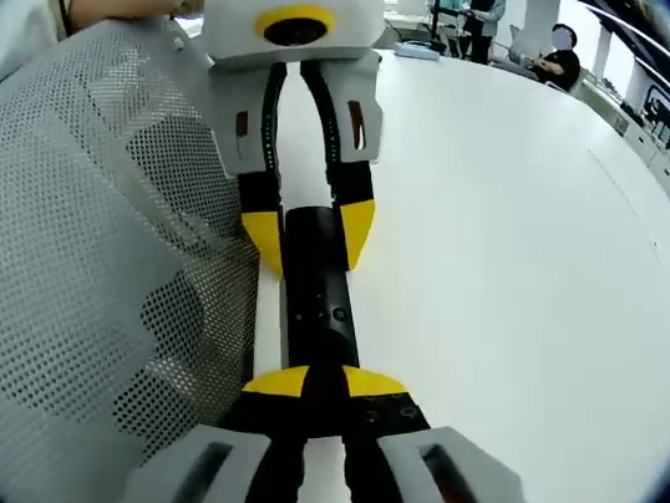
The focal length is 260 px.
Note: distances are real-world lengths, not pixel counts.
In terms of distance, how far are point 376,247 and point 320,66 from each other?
0.126m

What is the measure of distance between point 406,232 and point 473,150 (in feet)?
0.547

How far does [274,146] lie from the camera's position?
0.143m

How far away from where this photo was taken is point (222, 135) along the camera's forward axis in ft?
0.411

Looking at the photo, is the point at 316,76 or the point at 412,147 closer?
the point at 316,76

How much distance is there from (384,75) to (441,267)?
420mm

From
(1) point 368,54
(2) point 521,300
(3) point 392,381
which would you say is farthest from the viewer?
(2) point 521,300

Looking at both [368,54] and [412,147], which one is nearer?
[368,54]

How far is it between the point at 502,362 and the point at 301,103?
0.381 metres

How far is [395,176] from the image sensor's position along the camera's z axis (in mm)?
232

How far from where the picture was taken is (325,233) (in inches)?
7.14

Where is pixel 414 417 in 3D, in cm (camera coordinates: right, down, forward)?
(2.5, 5.2, 6.7)

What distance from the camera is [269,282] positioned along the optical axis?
0.173 m

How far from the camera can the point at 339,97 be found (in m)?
0.125

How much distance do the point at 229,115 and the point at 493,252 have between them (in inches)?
8.16

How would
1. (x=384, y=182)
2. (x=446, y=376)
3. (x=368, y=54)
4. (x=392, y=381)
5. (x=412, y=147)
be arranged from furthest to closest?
(x=412, y=147), (x=384, y=182), (x=446, y=376), (x=368, y=54), (x=392, y=381)

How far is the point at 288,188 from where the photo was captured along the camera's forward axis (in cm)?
22.6

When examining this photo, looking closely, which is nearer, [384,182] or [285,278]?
[285,278]

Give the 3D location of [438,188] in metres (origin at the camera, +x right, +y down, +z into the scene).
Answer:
(0.096, -0.057, 0.222)

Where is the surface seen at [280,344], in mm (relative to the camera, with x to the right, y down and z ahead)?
(-32, 56, 148)

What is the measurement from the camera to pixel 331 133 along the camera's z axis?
0.135 m

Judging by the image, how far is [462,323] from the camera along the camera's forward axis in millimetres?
152
